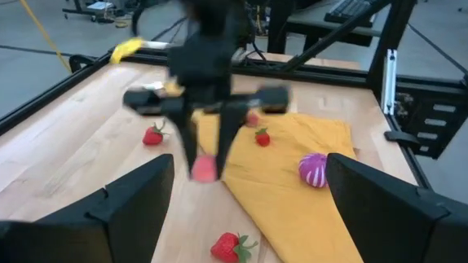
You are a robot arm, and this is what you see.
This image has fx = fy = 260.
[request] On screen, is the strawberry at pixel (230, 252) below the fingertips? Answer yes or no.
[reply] Yes.
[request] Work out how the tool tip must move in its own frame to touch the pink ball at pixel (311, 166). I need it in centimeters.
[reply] Right 11.1 centimeters, then down 13.8 centimeters, then forward 24.3 centimeters.
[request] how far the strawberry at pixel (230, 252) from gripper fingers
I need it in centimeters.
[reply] 22.1 centimeters.
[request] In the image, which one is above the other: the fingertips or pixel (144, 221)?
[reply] The fingertips.
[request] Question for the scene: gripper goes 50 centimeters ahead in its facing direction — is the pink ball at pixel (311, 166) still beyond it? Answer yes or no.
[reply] No.
